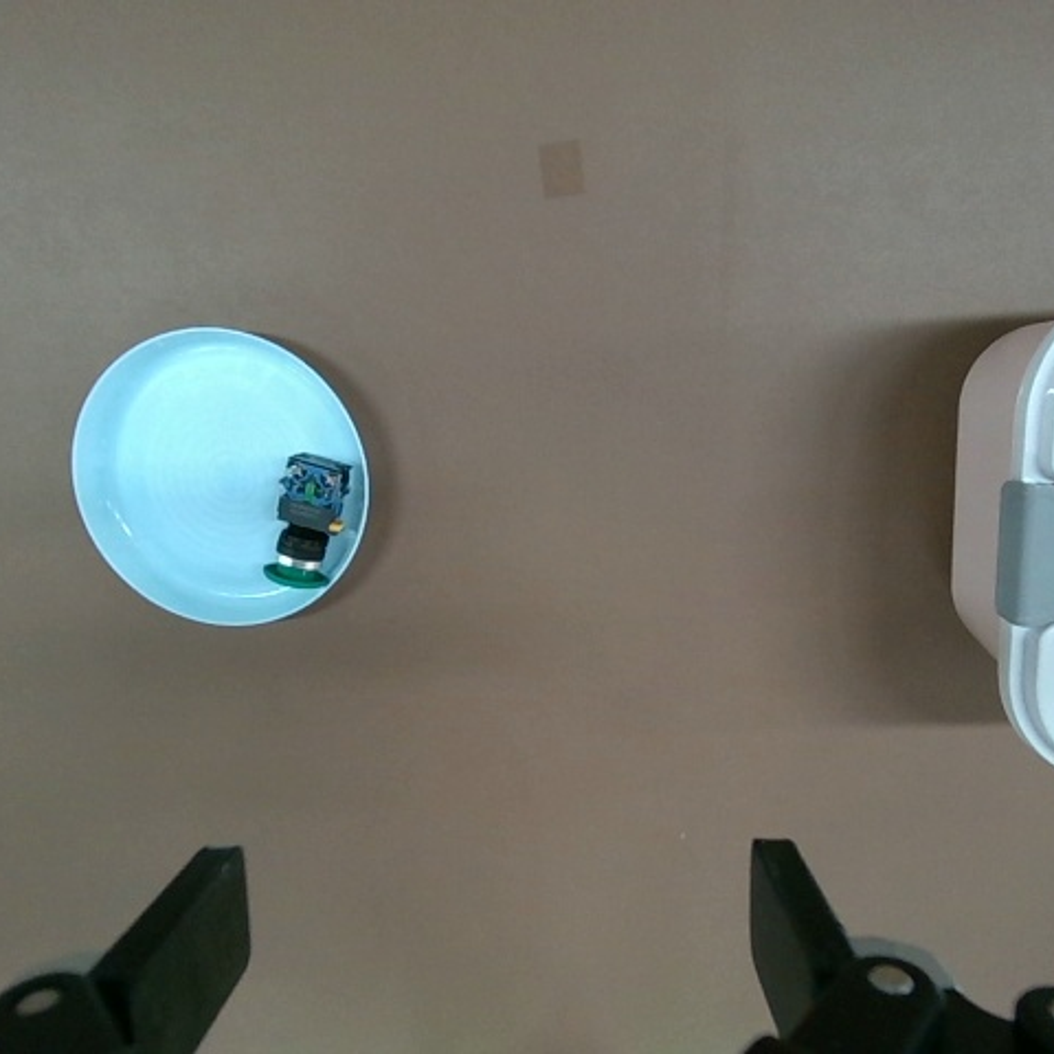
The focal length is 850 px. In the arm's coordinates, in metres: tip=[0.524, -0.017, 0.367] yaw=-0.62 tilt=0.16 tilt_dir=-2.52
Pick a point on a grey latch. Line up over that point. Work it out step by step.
Grey latch: pixel (1046, 517)
Spot straight below the gripper: (573, 490)
Error right in the picture ≈ 0.208 m
Error up in the picture ≈ 0.017 m, ignoring height (the point only appears below the landing spot because of the viewpoint)
Picture right, in the arm's axes = (cos(yaw), sin(yaw)) = (cos(-0.62), sin(-0.62)) = (0.814, -0.581)
Picture up, in the arm's axes = (-sin(yaw), cos(yaw)) = (0.581, 0.814)
Move = error right × picture right + error up × picture up = 0.208 × (0.814, -0.581) + 0.017 × (0.581, 0.814) = (0.179, -0.107) m
Goal = tip + move = (0.524, -0.017) + (0.179, -0.107) = (0.703, -0.124) m
Length of the move = √(0.179² + (-0.107)²) = 0.209 m
Lined up before moving (within 0.02 m)? 0.209 ≥ 0.02, so no
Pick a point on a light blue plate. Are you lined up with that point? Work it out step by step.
Light blue plate: pixel (192, 422)
Spot straight below the gripper: (573, 490)
Error right in the picture ≈ -0.237 m
Error up in the picture ≈ 0.046 m
Picture right, in the arm's axes = (cos(yaw), sin(yaw)) = (cos(-0.62), sin(-0.62)) = (0.814, -0.581)
Picture up, in the arm's axes = (-sin(yaw), cos(yaw)) = (0.581, 0.814)
Move = error right × picture right + error up × picture up = -0.237 × (0.814, -0.581) + 0.046 × (0.581, 0.814) = (-0.166, 0.175) m
Goal = tip + move = (0.524, -0.017) + (-0.166, 0.175) = (0.358, 0.158) m
Length of the move = √((-0.166)² + 0.175²) = 0.241 m
Lined up (within 0.02 m)? 0.241 ≥ 0.02, so no
